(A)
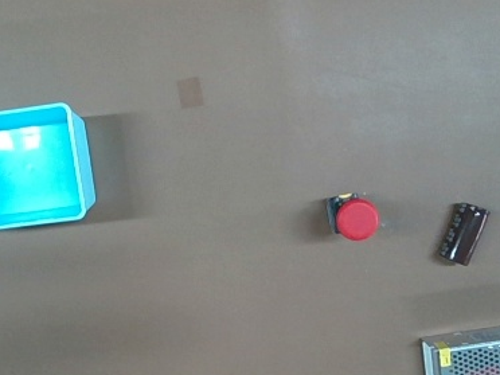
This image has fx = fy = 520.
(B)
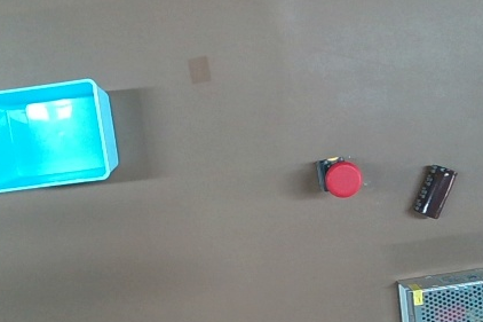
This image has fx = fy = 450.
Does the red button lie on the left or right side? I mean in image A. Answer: right
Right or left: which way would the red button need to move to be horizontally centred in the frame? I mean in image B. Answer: left
